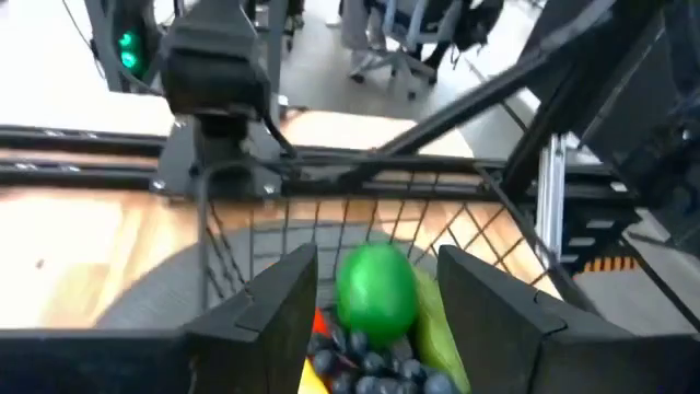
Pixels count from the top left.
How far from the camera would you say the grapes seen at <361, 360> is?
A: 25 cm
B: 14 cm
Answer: A
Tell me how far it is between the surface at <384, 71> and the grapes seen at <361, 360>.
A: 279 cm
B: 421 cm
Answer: A
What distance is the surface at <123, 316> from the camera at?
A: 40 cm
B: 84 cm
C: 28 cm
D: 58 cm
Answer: C
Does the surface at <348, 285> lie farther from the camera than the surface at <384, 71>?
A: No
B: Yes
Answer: A
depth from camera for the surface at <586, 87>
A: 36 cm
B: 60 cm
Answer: A
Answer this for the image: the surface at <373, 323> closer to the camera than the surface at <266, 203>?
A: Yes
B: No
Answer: A
